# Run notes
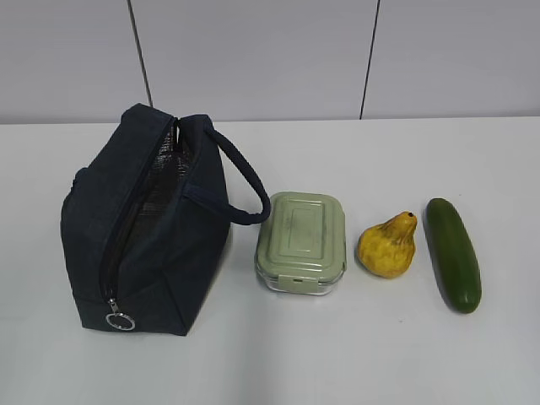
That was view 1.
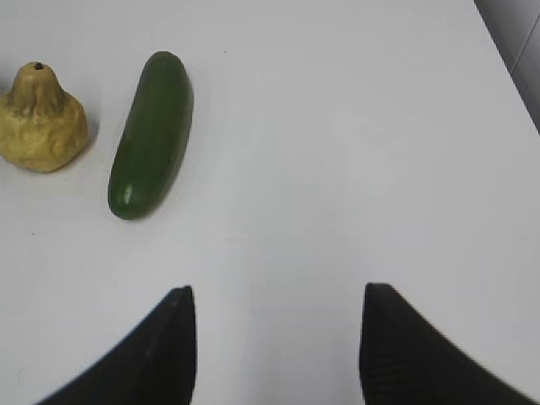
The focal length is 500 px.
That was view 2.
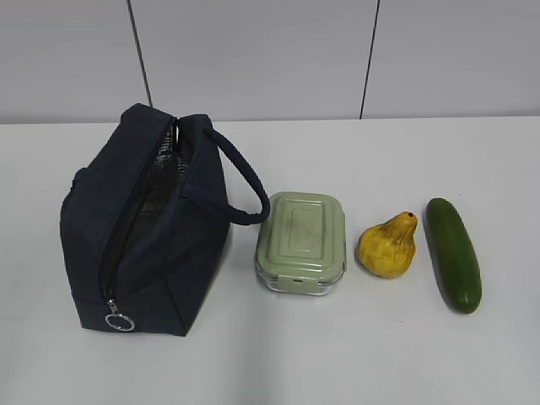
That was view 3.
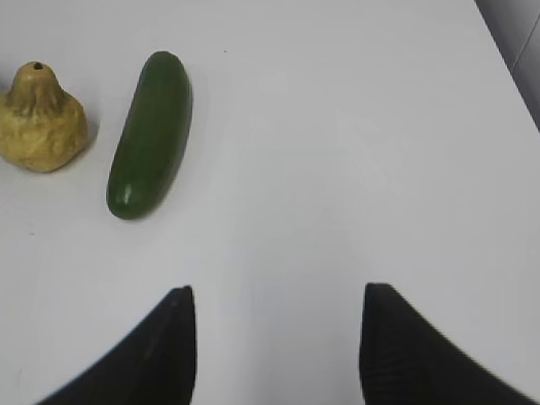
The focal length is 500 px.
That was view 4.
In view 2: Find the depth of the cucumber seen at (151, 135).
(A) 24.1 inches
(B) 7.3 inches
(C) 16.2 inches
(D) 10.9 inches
(C)

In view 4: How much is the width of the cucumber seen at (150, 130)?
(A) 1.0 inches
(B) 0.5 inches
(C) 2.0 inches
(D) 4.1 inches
(C)

